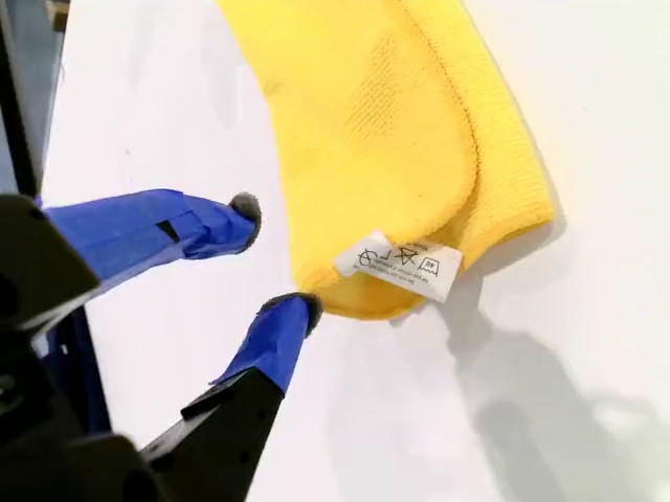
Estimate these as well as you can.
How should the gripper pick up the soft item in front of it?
Pinch a fold or edge of the fabric gently between the fingers and lift it slowly.
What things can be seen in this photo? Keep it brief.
Yellow cloth with a label, blue-wrapped gripper fingers, white surface
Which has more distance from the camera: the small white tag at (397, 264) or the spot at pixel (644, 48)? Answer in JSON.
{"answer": "small white tag at (397, 264)"}
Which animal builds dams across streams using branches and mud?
The beaver
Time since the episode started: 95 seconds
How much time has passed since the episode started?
95 seconds have passed since the episode started.
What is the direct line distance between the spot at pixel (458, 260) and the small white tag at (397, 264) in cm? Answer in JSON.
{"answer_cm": 2.2}
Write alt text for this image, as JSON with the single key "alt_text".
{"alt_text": "A robot gripper with blue-wrapped fingers beside a folded yellow cloth on a white surface"}
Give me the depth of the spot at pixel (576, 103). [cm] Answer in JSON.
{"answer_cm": 15.1}
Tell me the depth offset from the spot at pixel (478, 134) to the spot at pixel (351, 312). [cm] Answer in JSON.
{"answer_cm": 2.6}
